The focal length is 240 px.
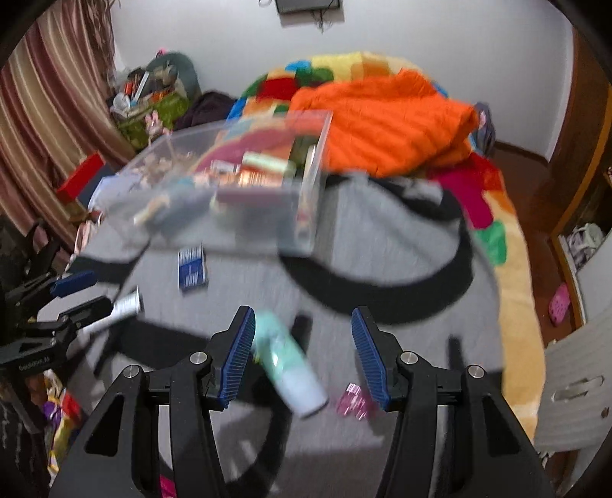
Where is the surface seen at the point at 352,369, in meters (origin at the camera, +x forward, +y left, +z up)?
(0.136, -0.033, -0.074)

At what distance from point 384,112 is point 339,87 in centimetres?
14.8

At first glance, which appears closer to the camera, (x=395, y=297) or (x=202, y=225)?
(x=395, y=297)

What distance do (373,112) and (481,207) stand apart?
30.2 cm

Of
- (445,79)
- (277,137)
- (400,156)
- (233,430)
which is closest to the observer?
(233,430)

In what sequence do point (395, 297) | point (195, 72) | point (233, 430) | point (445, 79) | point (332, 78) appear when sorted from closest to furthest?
point (233, 430) < point (395, 297) < point (332, 78) < point (445, 79) < point (195, 72)

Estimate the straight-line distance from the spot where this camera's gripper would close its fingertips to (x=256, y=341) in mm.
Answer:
36

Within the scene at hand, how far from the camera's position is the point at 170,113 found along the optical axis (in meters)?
1.302

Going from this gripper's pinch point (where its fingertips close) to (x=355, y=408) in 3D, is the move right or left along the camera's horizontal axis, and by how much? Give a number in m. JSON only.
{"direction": "right", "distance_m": 0.032}

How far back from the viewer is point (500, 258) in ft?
1.003

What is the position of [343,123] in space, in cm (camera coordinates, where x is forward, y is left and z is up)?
(45.1, -9.4, 28.3)

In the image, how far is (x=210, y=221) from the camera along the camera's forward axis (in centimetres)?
19.1

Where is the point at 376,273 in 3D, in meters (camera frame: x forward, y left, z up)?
(0.181, -0.060, -0.015)

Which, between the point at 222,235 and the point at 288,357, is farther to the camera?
the point at 222,235

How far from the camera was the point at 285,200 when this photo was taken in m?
0.157

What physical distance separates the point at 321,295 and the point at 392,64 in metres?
0.877

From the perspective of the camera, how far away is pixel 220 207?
6.82 inches

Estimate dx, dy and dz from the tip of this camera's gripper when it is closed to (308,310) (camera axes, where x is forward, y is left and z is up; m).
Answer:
(0.038, -0.005, -0.004)

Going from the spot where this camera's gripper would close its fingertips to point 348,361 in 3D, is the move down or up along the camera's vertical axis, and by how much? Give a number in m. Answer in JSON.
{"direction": "down", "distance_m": 0.033}

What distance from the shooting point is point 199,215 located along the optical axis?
0.187 m

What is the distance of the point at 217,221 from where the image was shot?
189 millimetres

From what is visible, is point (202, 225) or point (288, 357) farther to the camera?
point (202, 225)

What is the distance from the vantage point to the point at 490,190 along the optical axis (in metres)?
0.398

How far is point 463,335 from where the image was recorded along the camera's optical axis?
0.441 ft

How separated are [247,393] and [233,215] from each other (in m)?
0.131

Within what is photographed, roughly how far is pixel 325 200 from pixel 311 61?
795 millimetres
